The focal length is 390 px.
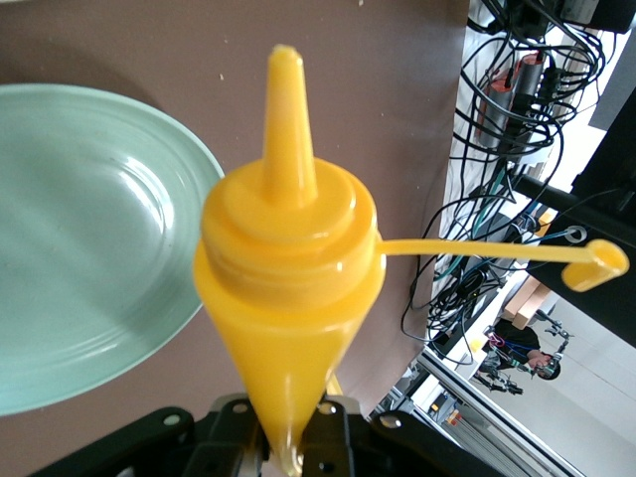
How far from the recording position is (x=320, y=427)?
0.108 metres

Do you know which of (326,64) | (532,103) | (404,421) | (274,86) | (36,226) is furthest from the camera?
(532,103)

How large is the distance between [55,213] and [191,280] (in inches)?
4.21

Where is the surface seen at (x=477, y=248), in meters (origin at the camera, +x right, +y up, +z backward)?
(0.056, -0.003, -0.137)

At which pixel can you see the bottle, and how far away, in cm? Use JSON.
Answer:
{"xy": [289, 269], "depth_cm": 8.4}

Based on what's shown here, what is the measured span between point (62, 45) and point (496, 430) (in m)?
1.158

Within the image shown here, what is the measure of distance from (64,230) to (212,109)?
113mm

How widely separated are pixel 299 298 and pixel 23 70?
17.6cm

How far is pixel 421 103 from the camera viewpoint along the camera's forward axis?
41.8cm

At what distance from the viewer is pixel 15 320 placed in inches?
8.73

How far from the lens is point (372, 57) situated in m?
0.326

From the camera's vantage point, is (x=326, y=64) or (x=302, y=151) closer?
(x=302, y=151)

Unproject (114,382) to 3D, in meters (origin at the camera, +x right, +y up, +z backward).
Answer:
(-0.168, -0.116, -0.312)

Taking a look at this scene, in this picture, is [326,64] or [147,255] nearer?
[147,255]

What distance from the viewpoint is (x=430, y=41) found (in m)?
0.371

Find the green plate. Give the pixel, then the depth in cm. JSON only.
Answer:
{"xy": [90, 239], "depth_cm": 23.0}

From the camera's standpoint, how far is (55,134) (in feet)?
0.602

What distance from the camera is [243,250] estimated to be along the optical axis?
3.30 inches

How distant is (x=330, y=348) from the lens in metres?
0.100
